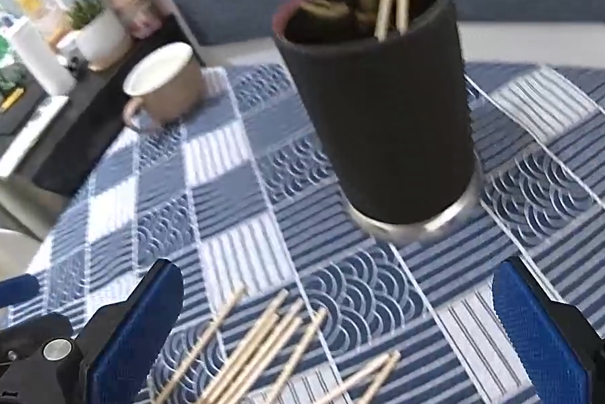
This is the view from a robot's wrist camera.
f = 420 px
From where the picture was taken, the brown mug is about 46.1 cm away.
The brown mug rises 6.7 cm from the table.
